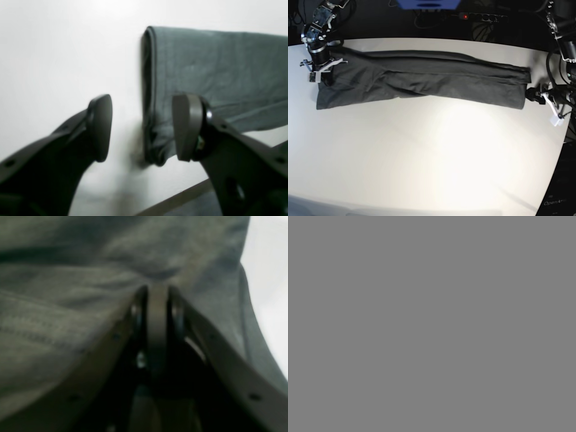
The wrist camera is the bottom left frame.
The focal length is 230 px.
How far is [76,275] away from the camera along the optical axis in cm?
14.4

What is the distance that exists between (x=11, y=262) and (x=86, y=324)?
6.4cm

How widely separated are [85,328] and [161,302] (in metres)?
0.056

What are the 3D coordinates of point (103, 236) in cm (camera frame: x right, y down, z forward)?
(-2.6, -5.6, 14.7)

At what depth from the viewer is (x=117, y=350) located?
0.078 meters

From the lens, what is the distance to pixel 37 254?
0.147 metres

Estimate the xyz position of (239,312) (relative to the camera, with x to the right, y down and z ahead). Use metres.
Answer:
(0.055, -0.007, 0.127)

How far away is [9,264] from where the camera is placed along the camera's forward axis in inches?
5.78

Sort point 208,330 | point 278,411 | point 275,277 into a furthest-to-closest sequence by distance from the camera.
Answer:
1. point 275,277
2. point 208,330
3. point 278,411

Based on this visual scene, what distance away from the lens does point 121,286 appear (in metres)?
0.139

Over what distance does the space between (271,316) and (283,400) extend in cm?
8.3

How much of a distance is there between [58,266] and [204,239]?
0.304 feet

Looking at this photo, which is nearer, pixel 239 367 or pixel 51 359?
pixel 239 367

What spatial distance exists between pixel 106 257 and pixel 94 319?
41mm

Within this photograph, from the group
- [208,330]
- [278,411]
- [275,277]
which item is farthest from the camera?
[275,277]

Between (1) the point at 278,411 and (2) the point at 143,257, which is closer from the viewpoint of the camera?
(1) the point at 278,411

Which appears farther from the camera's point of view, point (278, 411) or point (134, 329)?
point (134, 329)

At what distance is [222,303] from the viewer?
128 mm

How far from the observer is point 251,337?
0.403 feet

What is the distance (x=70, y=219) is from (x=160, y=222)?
0.057 metres

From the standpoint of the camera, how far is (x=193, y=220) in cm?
14.3

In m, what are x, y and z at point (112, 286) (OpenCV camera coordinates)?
(-0.019, -0.023, 0.140)

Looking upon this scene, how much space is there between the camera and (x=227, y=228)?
136 mm
